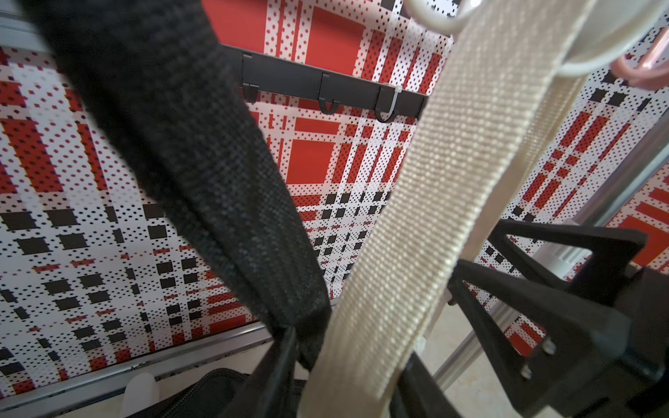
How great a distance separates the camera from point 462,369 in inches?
12.32

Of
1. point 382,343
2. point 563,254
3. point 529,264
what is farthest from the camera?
point 563,254

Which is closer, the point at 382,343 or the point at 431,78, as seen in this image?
the point at 382,343

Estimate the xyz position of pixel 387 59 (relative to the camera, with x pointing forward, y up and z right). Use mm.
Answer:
(320, 188, 67)

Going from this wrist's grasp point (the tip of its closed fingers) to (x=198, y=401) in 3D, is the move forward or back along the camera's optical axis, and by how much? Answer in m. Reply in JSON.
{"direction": "forward", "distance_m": 0.113}

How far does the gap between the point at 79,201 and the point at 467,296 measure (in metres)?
0.381

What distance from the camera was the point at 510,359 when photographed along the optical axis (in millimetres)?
126

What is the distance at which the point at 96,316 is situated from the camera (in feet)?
1.131

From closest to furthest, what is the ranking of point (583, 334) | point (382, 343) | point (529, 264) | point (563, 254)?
point (382, 343), point (583, 334), point (529, 264), point (563, 254)

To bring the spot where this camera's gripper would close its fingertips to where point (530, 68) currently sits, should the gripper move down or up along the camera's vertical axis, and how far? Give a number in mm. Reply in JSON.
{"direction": "up", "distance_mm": 78}

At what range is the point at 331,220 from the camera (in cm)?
46.7

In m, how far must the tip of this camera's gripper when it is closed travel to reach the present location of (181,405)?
0.212

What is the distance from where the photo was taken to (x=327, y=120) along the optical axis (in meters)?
0.335

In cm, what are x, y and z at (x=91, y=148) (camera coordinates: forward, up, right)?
(23.3, 5.4, -24.5)

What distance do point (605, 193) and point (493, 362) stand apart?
17.3 cm

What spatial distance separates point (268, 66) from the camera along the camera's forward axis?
0.228 m

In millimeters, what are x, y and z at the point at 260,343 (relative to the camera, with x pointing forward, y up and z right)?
(469, -256, -155)

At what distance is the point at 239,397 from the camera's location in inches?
2.45

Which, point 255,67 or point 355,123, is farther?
point 355,123

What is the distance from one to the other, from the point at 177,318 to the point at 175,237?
0.185 m

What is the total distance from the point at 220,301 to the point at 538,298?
1.586 ft

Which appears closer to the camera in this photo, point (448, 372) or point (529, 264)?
point (529, 264)

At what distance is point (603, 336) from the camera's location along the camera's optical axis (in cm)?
8.9

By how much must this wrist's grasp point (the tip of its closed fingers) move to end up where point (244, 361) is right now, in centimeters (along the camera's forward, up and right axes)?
(33.6, -21.6, -17.2)

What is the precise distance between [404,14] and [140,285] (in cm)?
51.0

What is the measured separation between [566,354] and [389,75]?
1.096 feet

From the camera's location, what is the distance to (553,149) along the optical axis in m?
0.563
